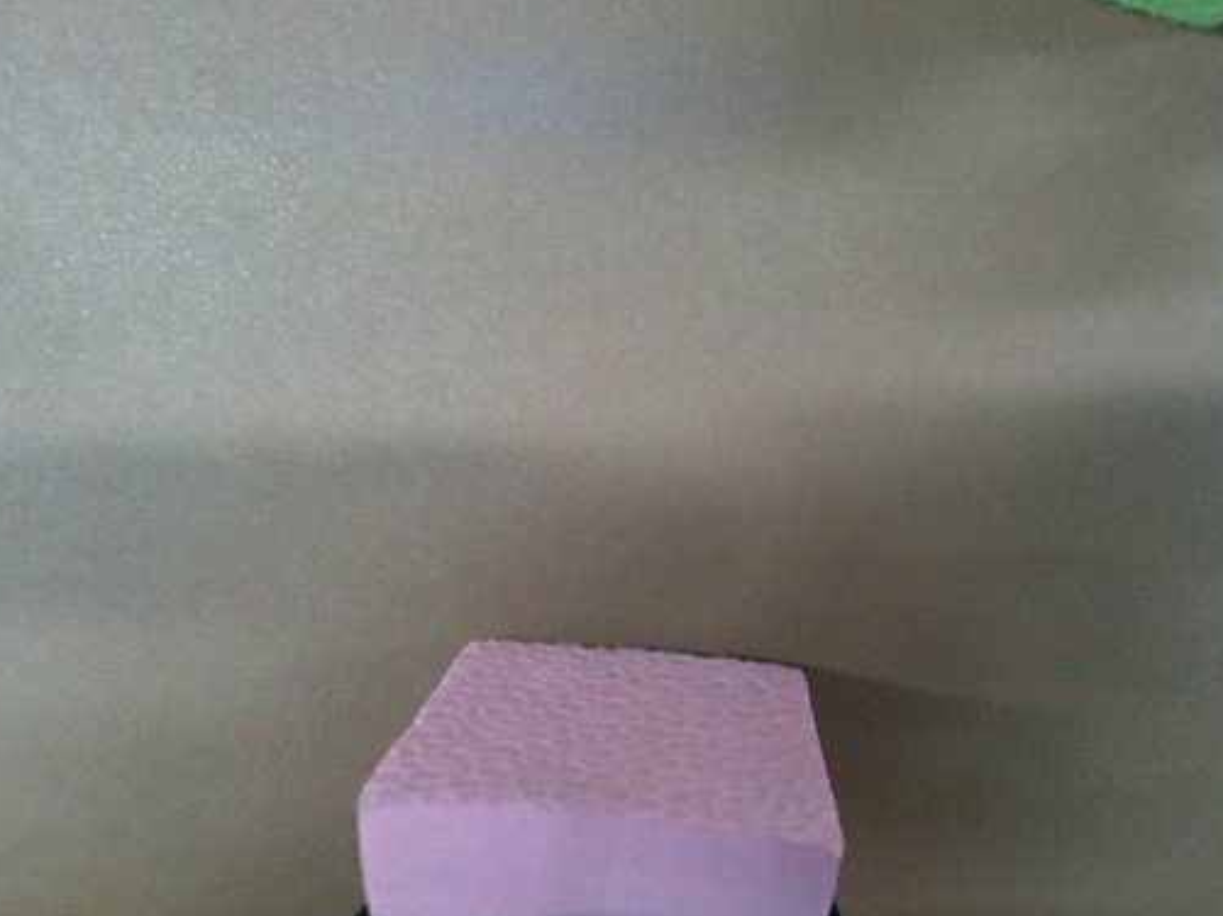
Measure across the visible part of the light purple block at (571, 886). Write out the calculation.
Actual span ≈ 5.7 cm
Endpoints: (364, 886), (833, 886)
Span in pixels = 833 − 364 = 469 px
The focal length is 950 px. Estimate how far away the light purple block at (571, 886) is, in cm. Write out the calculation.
Depth = focal length × actual span / span in pixels = 950 × 5.7 / 469 = 11.5 cm
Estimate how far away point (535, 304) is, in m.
0.16
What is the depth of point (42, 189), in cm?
15.1
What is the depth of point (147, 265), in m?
0.15
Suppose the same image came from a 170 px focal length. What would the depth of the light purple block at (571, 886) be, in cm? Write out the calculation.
Depth = focal length × actual span / span in pixels = 170 × 5.7 / 469 = 2.1 cm
